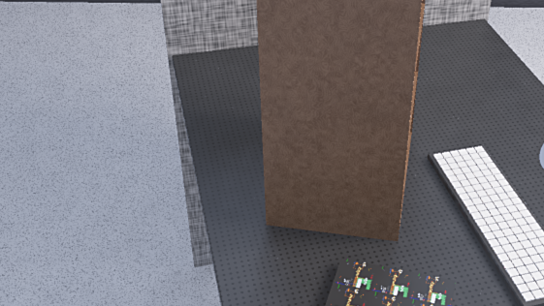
Operator: Need depth of the book at <390, 304> from the camera.
(A) 0.5 feet
(B) 2.0 feet
(C) 0.9 feet
(D) 4.2 feet
Robot: (D) 4.2 feet
Operator: Is the keyboard at <507, 229> less than 2.2 feet from the camera?
(A) No
(B) Yes
Robot: (A) No
Operator: Checking: how far is the surface at <358, 91> from my camera right now?
(A) 8.9 feet
(B) 4.1 feet
(C) 19.6 feet
(D) 1.9 feet
Robot: (B) 4.1 feet
Operator: Say how far the keyboard at <507, 229> is from the book at <390, 304>.
(A) 0.6 feet
(B) 1.0 feet
Robot: (B) 1.0 feet
Operator: what's the real distance the surface at <475, 148> to the surface at <310, 178>
(A) 2.1 feet
(B) 1.0 feet
(C) 1.4 feet
Robot: (C) 1.4 feet
Operator: Pick the nearer of the surface at <389, 15> and the surface at <475, 148>.
(A) the surface at <475, 148>
(B) the surface at <389, 15>
Robot: (B) the surface at <389, 15>
Operator: What's the distance to the surface at <168, 150> from the camera position?
(A) 36.7 feet
(B) 18.8 feet
(C) 9.6 feet
(D) 4.9 feet
Robot: (C) 9.6 feet
Operator: The surface at <367, 45> vs the surface at <401, 221>, which is nearer the lens?
(A) the surface at <401, 221>
(B) the surface at <367, 45>
Robot: (B) the surface at <367, 45>
